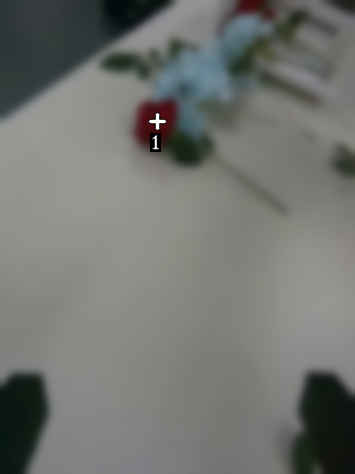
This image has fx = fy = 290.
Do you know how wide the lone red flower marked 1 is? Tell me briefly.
Around 6.2 cm across.
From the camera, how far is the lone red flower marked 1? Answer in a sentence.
That's 46.5 cm.
